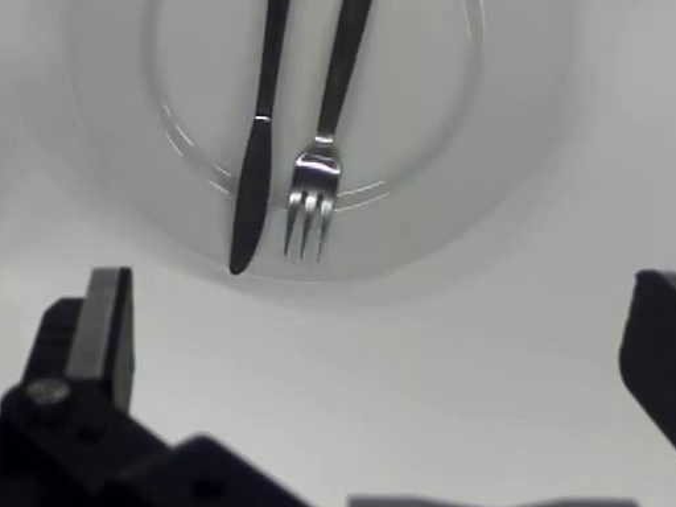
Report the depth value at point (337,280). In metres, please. 0.518m
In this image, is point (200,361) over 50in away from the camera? no
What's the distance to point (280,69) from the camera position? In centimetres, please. 47.7cm
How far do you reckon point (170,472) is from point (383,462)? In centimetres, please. 49.8cm
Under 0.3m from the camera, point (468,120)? no
